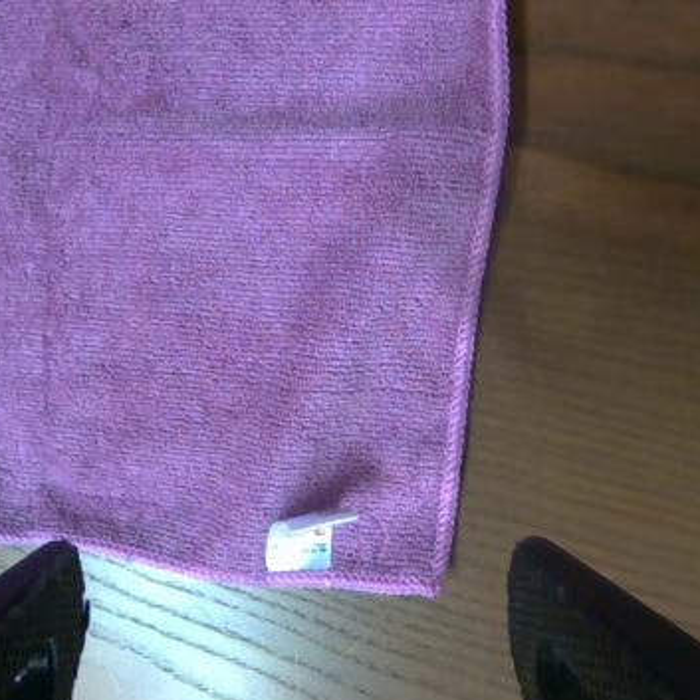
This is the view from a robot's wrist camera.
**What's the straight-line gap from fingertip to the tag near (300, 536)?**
roughly 10.6 cm

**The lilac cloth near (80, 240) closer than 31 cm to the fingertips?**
yes

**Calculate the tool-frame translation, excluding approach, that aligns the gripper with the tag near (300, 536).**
right by 0.3 cm, down by 6.2 cm

